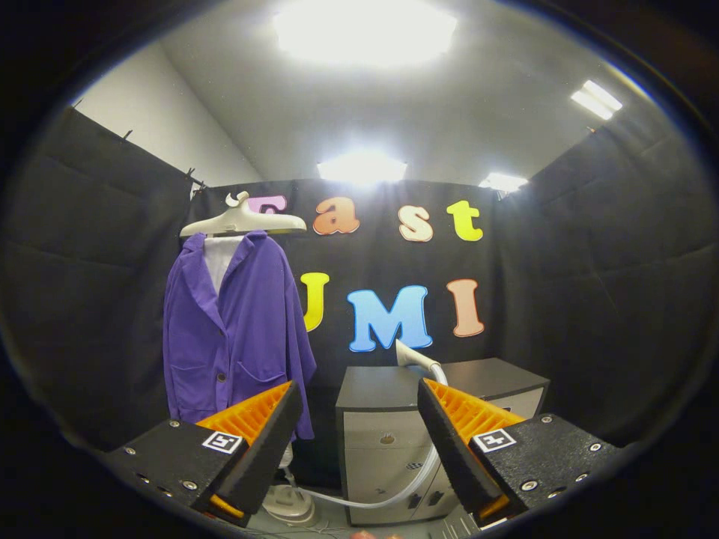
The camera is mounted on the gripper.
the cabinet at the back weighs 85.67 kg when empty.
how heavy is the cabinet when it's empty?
85.67 kg

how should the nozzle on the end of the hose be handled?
hold it firmly, beware hot steam

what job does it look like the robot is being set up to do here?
steaming a hanging garment

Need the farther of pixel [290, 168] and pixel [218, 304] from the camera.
That would be pixel [290, 168].

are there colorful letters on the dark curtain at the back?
yes, there are big colorful letters on it.

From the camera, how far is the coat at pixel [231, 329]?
Estimated at 47.5 cm.

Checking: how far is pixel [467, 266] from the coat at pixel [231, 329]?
~103.3 cm

